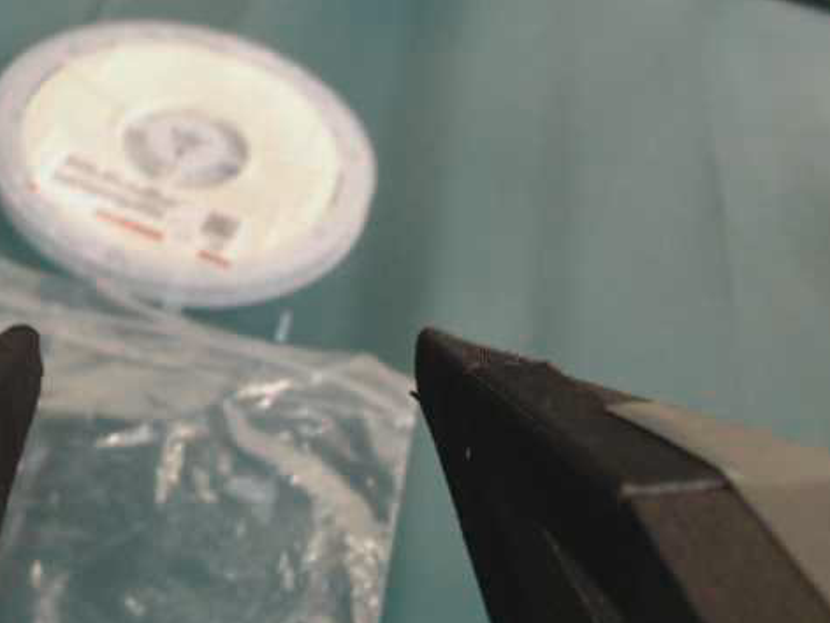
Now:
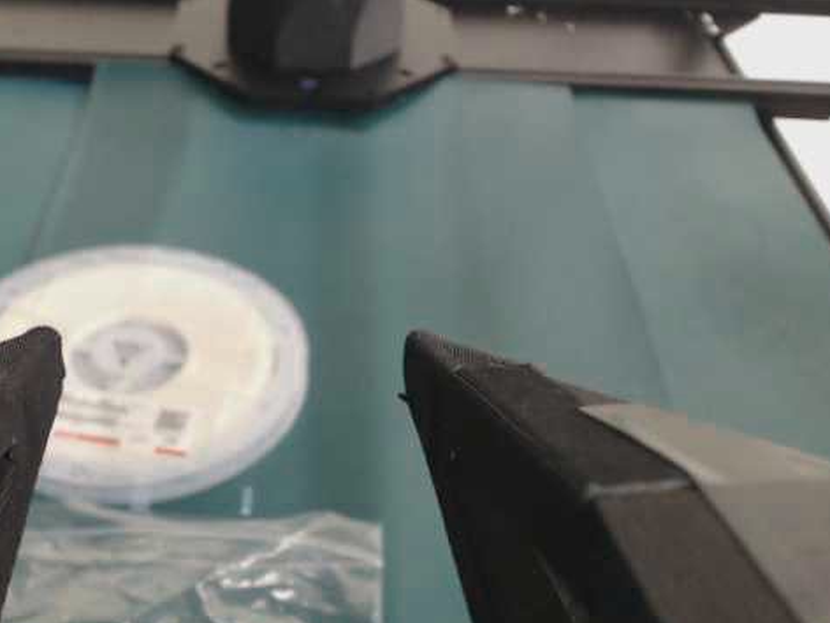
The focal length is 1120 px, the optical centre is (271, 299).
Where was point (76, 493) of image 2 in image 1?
[108, 279]
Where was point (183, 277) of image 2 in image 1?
[256, 76]
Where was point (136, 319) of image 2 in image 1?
[198, 110]
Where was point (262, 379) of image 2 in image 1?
[322, 203]
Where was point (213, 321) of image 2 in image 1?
[280, 130]
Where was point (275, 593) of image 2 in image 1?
[301, 428]
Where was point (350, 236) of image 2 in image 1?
[438, 72]
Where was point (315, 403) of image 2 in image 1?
[372, 241]
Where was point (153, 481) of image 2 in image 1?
[191, 285]
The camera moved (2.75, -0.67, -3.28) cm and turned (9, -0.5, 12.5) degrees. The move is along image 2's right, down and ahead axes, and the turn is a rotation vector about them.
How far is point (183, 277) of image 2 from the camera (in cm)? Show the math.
Same point in image 1: (256, 76)
Lens distortion: small
Without the rotation = (256, 76) rotated by (-9, 0.5, -12.5) degrees = (238, 261)
Disparity in x = 238 - 183 = 55 px
Pixels from centre = 238 - 271 = -33 px
Depth = (focal length × move right - pixels from centre × move ahead) / disparity = (1120 × 2.75 - (-33) × (-3.28)) / 55 = (3080 - 108.24) / 55 = 2971.76 / 55 = 54.0 cm
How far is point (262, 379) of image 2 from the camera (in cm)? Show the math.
Same point in image 1: (322, 203)
Lens distortion: small
Without the rotation = (322, 203) rotated by (-9, 0.5, -12.5) degrees = (329, 368)
Disparity in x = 329 - 262 = 67 px
Pixels from centre = 329 - 271 = 58 px
Depth = (focal length × move right - pixels from centre × move ahead) / disparity = (1120 × 2.75 - 58 × (-3.28)) / 67 = (3080 - (-190.24)) / 67 = 3270.24 / 67 = 48.8 cm
